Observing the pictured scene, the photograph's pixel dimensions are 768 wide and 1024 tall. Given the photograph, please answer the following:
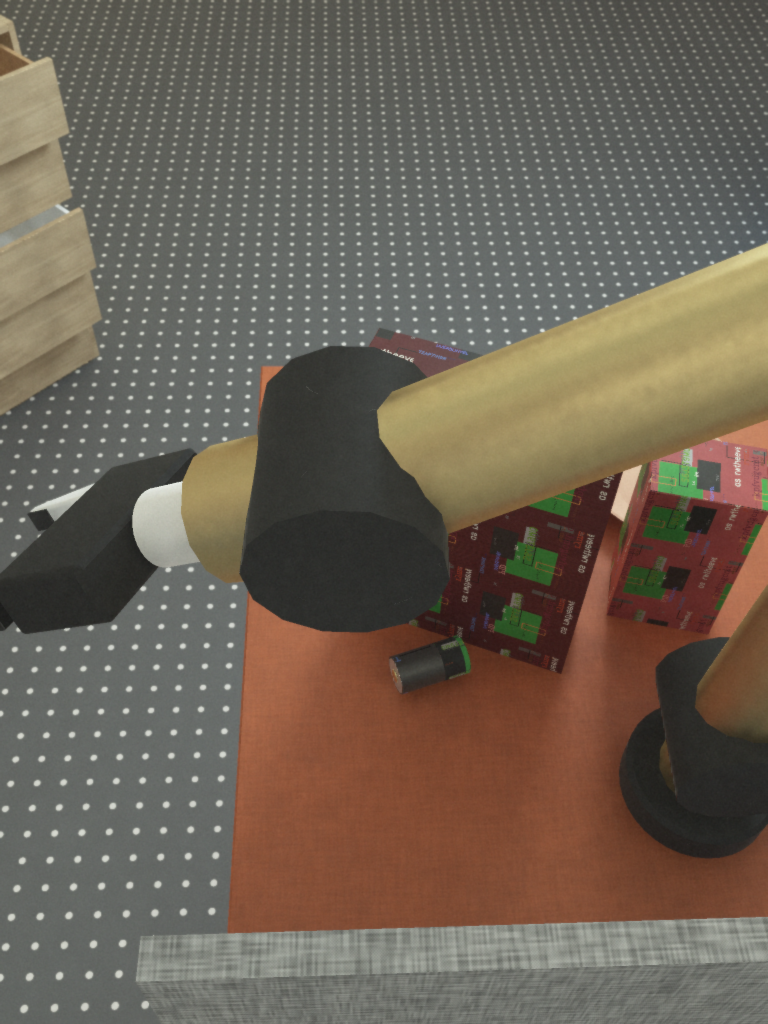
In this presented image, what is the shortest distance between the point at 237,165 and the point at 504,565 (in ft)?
7.893

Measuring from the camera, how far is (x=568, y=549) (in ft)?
2.424

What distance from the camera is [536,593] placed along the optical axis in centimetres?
79.2

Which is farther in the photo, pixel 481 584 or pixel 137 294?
pixel 137 294

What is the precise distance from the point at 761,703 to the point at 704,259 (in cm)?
225.1

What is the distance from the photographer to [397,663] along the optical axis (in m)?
0.828

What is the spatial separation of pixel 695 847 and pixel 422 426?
485mm

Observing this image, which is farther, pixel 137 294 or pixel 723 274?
pixel 137 294

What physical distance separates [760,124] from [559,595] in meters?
2.817

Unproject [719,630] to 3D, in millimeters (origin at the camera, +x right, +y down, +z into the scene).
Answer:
(296, 105, 895)

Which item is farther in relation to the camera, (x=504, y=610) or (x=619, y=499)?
(x=619, y=499)

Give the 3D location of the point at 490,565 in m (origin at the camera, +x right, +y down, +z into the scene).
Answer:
(0.083, 0.042, 0.786)

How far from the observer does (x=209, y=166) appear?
9.470 feet

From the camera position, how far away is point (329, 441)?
0.419 metres

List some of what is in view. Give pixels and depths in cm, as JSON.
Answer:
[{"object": "box", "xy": [688, 534], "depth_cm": 79.7}]

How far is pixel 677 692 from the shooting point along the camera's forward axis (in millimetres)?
716

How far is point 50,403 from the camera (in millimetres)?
2271

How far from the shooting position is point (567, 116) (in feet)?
10.174
